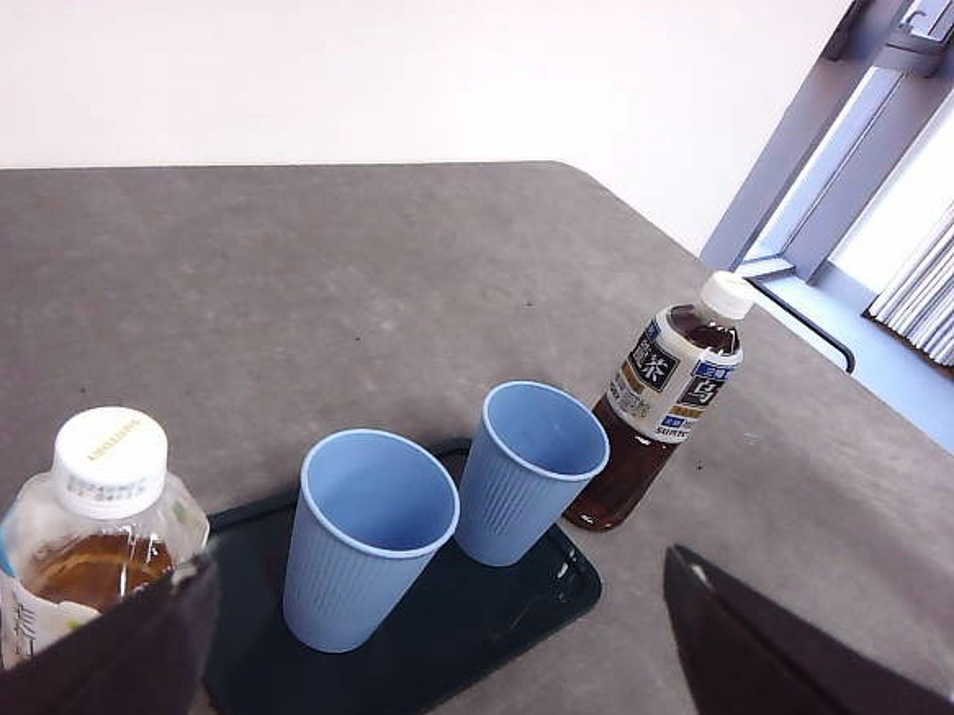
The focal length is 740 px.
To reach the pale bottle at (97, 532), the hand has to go left.
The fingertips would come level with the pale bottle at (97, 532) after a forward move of 0.087m.
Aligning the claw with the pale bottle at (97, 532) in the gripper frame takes 0.103m left and 0.045m down.
